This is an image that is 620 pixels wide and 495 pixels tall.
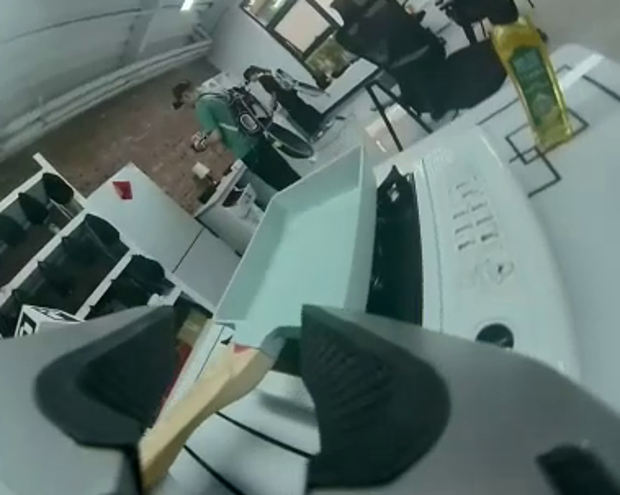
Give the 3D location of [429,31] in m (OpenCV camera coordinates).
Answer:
(0.764, -1.127, 1.052)

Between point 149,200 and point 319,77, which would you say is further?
point 319,77

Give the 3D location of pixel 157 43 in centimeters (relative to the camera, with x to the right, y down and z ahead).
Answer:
(-205.2, -290.2, 225.8)

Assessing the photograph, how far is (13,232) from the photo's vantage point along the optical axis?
76.2cm

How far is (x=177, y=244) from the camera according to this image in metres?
1.681

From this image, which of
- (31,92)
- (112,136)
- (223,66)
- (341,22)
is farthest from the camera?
(223,66)

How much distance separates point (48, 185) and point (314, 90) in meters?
3.279

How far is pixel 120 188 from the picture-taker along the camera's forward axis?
1.392 meters

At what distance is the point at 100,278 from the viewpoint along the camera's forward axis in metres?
1.293

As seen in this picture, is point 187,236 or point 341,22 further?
point 341,22

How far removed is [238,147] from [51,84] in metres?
2.077

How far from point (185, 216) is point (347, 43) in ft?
5.500

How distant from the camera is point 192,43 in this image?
2953mm

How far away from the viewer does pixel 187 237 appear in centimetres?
176.4

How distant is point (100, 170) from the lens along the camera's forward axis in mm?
1746

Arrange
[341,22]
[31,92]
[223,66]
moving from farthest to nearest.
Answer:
1. [223,66]
2. [341,22]
3. [31,92]

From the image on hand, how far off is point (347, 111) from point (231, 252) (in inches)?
101.15

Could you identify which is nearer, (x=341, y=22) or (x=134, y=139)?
(x=134, y=139)

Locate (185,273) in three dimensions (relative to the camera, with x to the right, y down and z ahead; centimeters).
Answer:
(-89.7, 22.6, 168.6)

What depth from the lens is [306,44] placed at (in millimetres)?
3281

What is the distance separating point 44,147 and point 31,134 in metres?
0.238

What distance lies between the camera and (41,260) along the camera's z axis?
894 millimetres

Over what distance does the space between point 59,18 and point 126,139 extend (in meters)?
1.450
